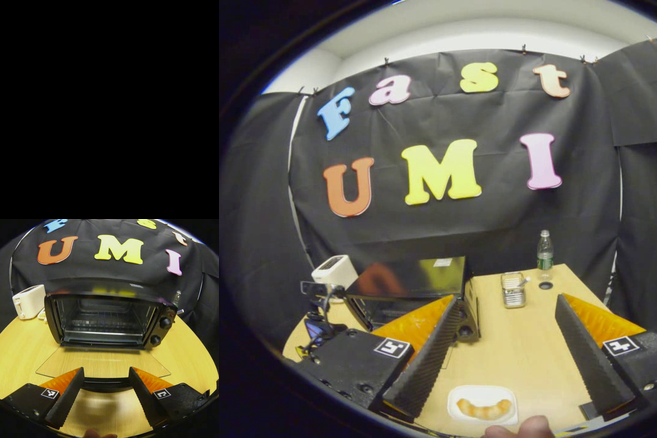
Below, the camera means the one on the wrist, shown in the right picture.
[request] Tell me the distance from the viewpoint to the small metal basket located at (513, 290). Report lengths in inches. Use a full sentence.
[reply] The small metal basket located at (513, 290) lies at roughly 22.1 in from the camera.
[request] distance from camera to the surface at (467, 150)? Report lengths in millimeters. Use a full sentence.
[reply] The surface at (467, 150) lies at roughly 877 mm from the camera.
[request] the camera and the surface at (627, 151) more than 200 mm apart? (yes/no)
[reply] yes
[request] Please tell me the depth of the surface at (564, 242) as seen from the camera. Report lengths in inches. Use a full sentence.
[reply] The camera is separated from the surface at (564, 242) by 32.8 in.
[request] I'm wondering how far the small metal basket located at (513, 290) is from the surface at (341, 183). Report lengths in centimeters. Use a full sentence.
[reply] distance from the surface at (341, 183) to the small metal basket located at (513, 290) is roughly 98.2 cm
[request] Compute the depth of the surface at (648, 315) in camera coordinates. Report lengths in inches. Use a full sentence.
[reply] Relative to the camera, the surface at (648, 315) sits at a depth of 15.6 in.
